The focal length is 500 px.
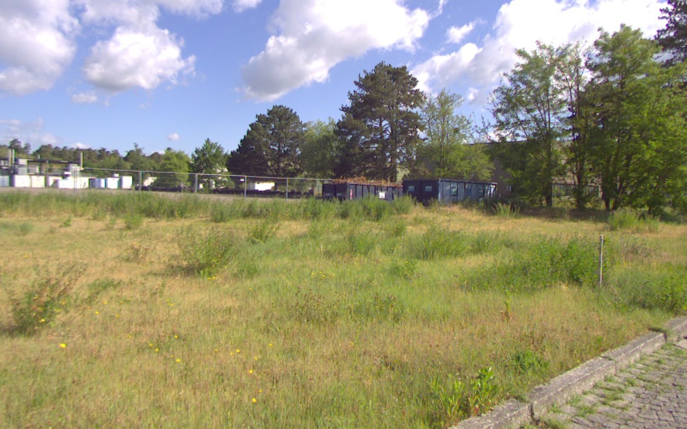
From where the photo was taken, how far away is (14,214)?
17.4 metres

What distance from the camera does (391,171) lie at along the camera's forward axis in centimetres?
6545

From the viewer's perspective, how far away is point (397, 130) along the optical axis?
6594 centimetres

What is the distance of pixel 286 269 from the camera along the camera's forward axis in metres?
8.24

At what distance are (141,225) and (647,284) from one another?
12.3 meters

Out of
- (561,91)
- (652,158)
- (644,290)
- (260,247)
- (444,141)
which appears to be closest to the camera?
(644,290)

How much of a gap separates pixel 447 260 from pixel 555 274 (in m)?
2.47

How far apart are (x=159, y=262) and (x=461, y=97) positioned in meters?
62.0

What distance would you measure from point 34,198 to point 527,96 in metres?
26.5

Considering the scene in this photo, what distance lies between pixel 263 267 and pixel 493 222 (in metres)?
15.5

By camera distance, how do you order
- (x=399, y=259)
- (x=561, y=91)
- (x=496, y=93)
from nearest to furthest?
(x=399, y=259) < (x=561, y=91) < (x=496, y=93)

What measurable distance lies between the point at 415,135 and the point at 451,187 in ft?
158

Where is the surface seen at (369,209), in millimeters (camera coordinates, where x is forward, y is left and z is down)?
(21031, -1110, -229)

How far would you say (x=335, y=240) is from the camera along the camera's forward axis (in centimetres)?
1182

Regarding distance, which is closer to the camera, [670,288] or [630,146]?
[670,288]

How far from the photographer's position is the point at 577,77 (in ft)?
86.6

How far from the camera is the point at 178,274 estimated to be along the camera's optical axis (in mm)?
7625

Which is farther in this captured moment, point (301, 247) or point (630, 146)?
point (630, 146)

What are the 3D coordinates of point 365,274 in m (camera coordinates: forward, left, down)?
(7.61, -0.34, 0.87)

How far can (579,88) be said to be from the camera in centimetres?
2866

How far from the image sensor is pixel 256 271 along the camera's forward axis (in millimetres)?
7865

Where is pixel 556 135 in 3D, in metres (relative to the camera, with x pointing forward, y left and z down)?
(27.09, -11.43, -4.11)

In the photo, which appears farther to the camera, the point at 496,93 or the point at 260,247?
the point at 496,93
